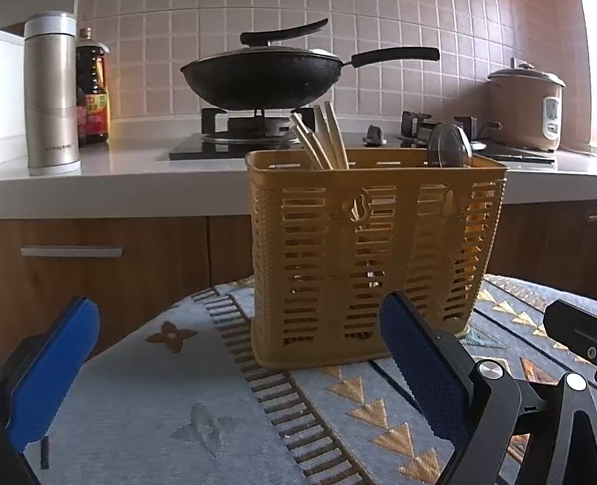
- How much more distant than the spot at pixel x=458, y=329 is the spot at pixel x=505, y=280?
- 3.3 inches.
- How much more distant than the spot at pixel x=81, y=482 is the spot at pixel x=46, y=227?
- 8.2 inches.
- please estimate depth for the spot at pixel x=235, y=97
- 22.1 inches.
- How far off is the spot at pixel x=458, y=329 from the spot at pixel x=46, y=227?
- 17.7 inches.
- the depth at the spot at pixel x=22, y=1?
- 23.0 inches.
- Estimate how far from the lens the spot at pixel x=476, y=145 is.
- 26.5 inches.
- Quick check: how far is the spot at pixel x=235, y=97 from the spot at pixel x=505, y=280?
- 19.7 inches.
